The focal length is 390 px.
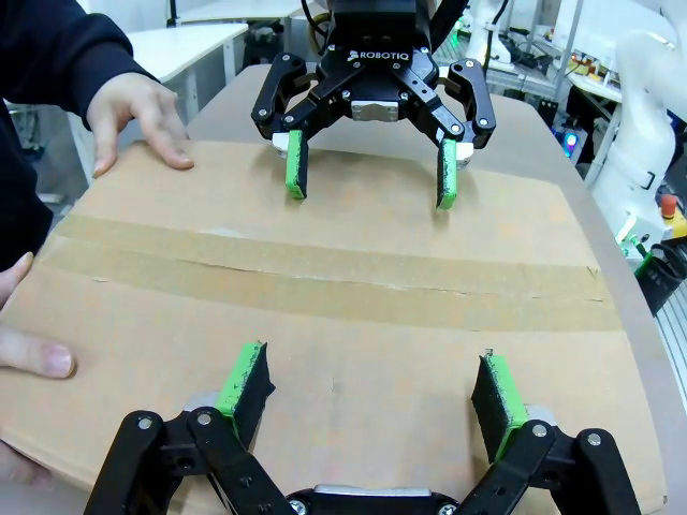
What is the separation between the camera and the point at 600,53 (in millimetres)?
1297

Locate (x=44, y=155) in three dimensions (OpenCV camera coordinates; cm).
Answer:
(-205.1, -74.5, 204.1)

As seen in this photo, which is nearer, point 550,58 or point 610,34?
point 610,34

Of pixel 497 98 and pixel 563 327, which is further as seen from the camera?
pixel 497 98

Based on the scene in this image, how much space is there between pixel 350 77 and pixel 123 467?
239mm

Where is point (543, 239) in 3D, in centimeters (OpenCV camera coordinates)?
(12.6, -1.5, 22.4)

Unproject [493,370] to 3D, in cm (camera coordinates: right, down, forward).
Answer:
(5.2, 3.8, 12.6)

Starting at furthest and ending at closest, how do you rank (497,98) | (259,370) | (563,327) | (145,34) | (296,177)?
(145,34) → (497,98) → (296,177) → (563,327) → (259,370)

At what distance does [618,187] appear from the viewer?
0.53 metres

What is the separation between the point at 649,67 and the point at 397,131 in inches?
16.91

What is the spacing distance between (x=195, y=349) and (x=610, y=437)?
161mm

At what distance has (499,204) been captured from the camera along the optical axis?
24.6 cm

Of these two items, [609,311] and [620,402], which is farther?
[609,311]

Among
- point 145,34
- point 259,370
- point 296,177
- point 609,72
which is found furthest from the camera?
point 609,72

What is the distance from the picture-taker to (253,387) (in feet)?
0.42

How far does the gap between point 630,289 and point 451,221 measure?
272mm

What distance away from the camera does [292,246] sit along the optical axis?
0.693 ft

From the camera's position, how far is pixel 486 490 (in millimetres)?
76

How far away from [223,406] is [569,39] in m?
1.73

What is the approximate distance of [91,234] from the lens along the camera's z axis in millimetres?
207

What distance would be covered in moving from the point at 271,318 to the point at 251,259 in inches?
1.60

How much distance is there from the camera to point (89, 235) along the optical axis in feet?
0.68

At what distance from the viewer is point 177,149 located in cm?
25.9
